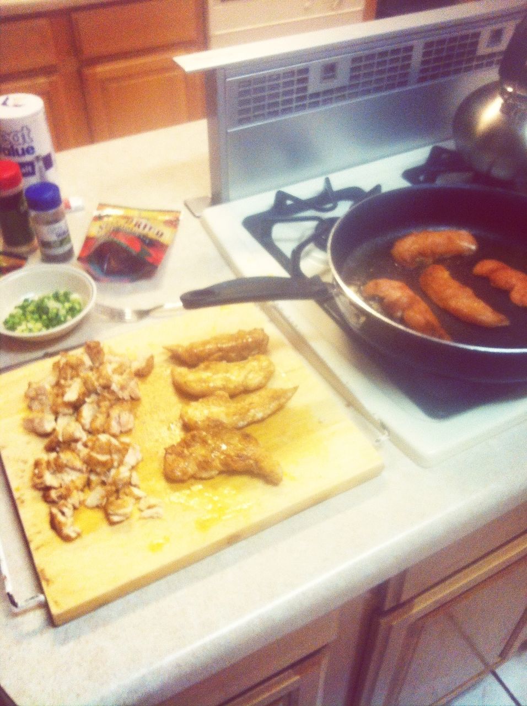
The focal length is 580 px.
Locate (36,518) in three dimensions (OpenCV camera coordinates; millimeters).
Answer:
(-206, 150, 531)

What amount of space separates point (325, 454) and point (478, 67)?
2.79 feet

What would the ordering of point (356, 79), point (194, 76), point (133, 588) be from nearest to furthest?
point (133, 588) < point (356, 79) < point (194, 76)

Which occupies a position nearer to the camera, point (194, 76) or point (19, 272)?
point (19, 272)

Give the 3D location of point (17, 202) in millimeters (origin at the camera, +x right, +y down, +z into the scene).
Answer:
(-338, -207, 804)

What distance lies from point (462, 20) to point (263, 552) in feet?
3.01

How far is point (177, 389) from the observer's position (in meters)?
0.65

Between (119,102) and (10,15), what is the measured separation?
1.53 feet

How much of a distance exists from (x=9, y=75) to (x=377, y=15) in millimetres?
1461

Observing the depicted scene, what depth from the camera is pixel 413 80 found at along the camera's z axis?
39.5 inches

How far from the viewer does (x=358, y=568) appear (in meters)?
0.53

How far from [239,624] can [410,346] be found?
31cm

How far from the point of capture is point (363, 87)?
96 cm

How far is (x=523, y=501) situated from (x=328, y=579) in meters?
0.25

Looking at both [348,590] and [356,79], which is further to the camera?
[356,79]

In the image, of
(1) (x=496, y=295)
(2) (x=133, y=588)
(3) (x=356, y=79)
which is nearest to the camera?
(2) (x=133, y=588)

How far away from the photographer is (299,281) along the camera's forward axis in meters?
0.66

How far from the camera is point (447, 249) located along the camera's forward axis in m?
0.79

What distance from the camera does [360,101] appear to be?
3.17 ft

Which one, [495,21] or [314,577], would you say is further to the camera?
[495,21]

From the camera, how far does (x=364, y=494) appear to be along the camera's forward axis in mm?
584

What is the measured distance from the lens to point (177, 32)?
6.77 feet

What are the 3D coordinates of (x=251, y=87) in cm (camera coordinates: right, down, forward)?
(-2, -39, 86)
